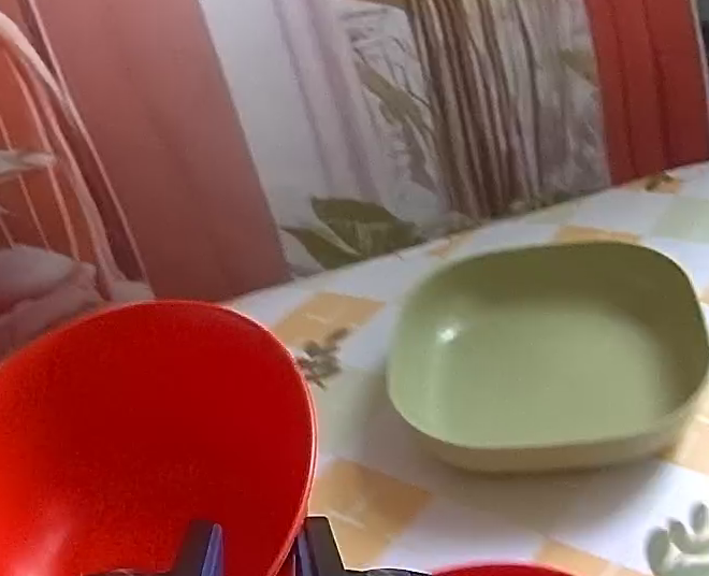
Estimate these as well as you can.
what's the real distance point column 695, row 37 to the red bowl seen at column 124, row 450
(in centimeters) 61.8
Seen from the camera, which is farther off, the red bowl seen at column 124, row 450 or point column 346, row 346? point column 346, row 346
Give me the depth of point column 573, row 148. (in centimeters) 66.6
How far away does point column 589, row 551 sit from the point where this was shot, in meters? 0.299
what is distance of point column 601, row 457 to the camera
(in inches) 12.4
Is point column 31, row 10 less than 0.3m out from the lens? no
